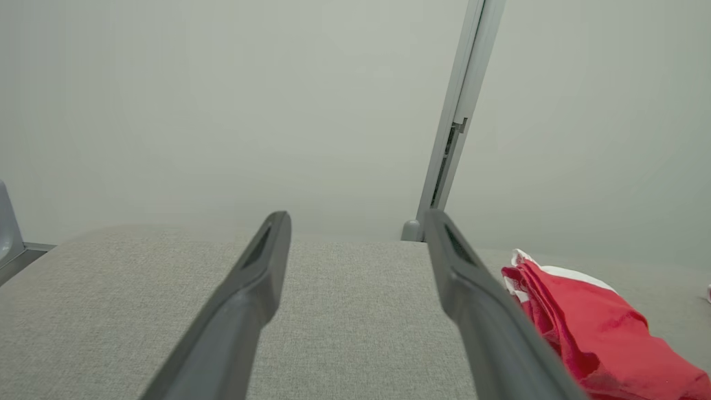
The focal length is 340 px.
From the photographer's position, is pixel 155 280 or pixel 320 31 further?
pixel 320 31

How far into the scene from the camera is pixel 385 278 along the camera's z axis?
39.5cm

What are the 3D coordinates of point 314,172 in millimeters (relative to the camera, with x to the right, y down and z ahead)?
(-95, -65, 772)

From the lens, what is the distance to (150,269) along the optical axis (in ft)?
1.20

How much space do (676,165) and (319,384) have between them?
3.364 feet

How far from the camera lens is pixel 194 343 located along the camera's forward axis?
0.207 ft

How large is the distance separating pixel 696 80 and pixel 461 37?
1.887 feet

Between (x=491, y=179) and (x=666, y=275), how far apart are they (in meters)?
0.38

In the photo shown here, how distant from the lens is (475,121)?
2.421 ft

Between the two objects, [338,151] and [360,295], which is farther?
[338,151]

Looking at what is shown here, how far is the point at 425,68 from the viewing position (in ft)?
2.25

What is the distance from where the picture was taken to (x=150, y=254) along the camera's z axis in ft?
1.29

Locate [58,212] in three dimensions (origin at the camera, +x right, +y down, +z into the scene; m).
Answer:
(-0.705, 0.028, 0.790)

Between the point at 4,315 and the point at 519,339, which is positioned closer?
the point at 519,339

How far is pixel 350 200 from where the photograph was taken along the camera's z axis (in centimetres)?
80.6

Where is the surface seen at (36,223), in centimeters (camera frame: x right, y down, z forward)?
(-77.0, 5.6, 80.1)

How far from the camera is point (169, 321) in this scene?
0.30 metres

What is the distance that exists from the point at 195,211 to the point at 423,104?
1.909 ft

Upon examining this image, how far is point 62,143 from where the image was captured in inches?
28.39

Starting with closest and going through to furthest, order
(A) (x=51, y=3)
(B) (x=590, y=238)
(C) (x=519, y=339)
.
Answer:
(C) (x=519, y=339)
(A) (x=51, y=3)
(B) (x=590, y=238)

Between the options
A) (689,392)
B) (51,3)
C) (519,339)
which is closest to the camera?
(519,339)

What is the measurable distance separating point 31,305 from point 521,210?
2.942 ft

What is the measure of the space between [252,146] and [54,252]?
415 mm
